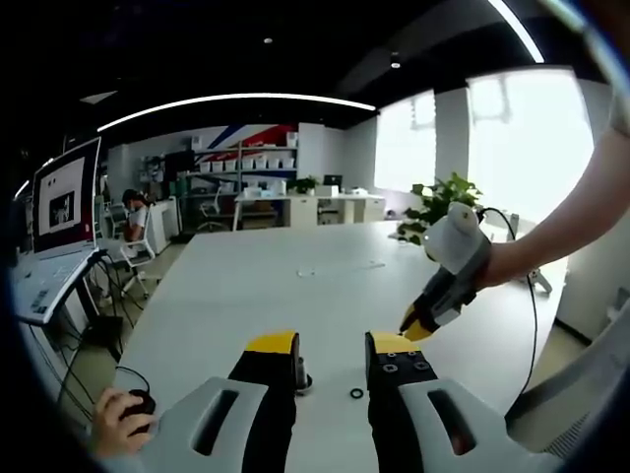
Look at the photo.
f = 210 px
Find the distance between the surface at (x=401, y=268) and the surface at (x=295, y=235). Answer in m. 0.57 m
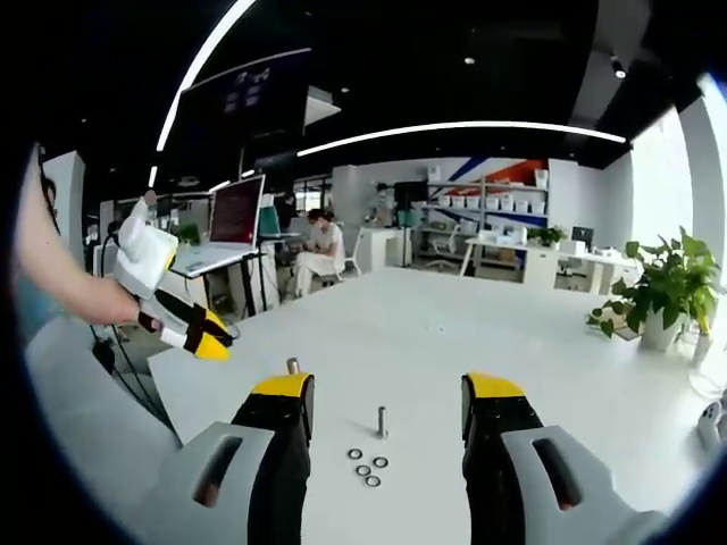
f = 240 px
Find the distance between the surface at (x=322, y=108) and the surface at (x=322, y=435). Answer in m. 3.85 m
